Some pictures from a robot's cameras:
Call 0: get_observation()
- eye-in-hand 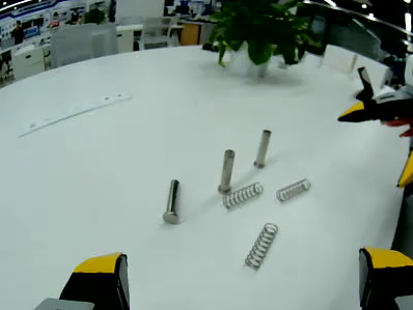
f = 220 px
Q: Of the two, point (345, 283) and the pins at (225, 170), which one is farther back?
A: The pins at (225, 170).
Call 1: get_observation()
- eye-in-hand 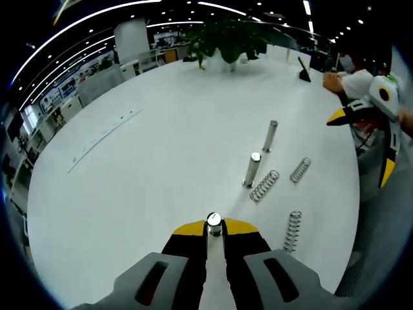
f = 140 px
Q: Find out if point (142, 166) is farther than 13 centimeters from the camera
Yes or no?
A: Yes.
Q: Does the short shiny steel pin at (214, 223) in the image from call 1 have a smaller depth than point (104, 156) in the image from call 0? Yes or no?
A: Yes.
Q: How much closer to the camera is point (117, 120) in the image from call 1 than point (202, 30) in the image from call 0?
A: 401 centimeters.
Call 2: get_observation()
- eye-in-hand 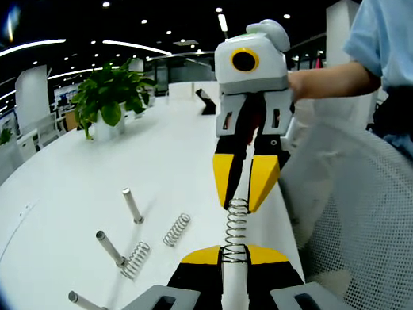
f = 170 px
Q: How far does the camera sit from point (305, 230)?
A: 21 centimeters.
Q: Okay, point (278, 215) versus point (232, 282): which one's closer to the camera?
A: Point (232, 282).
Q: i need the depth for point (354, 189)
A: 16 centimeters.
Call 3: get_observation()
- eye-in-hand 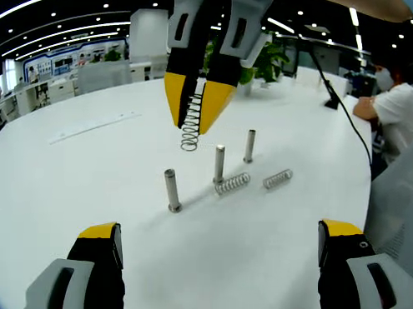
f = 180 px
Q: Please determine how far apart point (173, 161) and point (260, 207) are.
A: 16 centimeters.
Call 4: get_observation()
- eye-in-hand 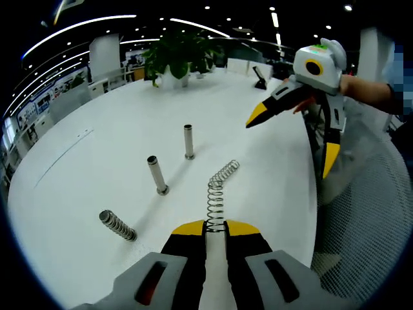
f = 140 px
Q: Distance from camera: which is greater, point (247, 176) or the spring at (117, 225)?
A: Point (247, 176).
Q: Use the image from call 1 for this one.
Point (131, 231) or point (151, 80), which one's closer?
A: Point (131, 231).
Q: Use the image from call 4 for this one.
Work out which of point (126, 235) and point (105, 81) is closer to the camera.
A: Point (126, 235).
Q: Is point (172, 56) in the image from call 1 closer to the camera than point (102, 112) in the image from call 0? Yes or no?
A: No.
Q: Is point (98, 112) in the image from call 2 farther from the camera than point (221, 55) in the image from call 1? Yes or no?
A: Yes.
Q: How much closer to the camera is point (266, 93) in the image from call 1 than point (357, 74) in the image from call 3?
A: 250 centimeters.
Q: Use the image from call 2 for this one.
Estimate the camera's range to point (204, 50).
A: 538 centimeters.
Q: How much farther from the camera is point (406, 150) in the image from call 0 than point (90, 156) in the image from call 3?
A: 10 centimeters.
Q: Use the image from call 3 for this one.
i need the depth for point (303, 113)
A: 56 centimeters.
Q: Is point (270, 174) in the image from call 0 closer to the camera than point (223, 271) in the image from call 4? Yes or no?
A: No.
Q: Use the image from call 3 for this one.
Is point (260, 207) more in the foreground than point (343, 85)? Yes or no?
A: Yes.
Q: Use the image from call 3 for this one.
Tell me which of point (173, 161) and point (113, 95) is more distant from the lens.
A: Point (113, 95).
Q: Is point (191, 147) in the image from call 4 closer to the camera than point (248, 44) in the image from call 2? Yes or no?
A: No.
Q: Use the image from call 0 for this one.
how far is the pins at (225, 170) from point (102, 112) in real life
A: 33 centimeters.
